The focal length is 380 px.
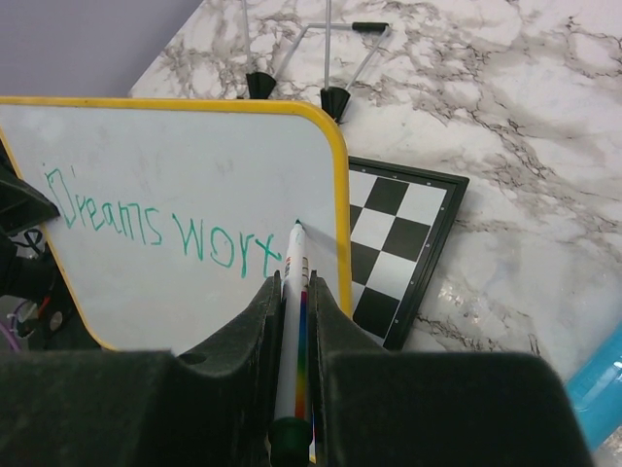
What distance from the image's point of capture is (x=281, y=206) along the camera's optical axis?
0.204 meters

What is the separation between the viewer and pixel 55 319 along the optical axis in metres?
0.594

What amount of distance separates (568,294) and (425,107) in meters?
0.232

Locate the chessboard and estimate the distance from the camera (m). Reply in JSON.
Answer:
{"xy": [398, 243], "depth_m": 0.344}

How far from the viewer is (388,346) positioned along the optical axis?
1.041 feet

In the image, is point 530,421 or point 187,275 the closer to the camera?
point 530,421

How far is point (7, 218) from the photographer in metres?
0.375

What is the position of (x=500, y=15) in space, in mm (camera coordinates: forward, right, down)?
(405, 200, -236)

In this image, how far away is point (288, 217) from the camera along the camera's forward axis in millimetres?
205

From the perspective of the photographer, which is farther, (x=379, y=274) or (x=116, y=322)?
(x=116, y=322)

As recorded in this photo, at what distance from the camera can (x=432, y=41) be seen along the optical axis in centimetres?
43.6

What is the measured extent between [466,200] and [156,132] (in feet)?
0.872

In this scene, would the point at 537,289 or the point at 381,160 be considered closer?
the point at 537,289

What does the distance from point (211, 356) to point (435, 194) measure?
1.000 feet

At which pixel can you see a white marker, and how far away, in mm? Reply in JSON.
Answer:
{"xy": [293, 321], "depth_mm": 118}

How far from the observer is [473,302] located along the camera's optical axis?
12.47 inches

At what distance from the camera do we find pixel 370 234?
36.1 cm

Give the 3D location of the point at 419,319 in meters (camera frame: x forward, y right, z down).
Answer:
(0.333, 0.092, 0.073)

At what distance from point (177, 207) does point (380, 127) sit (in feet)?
0.858
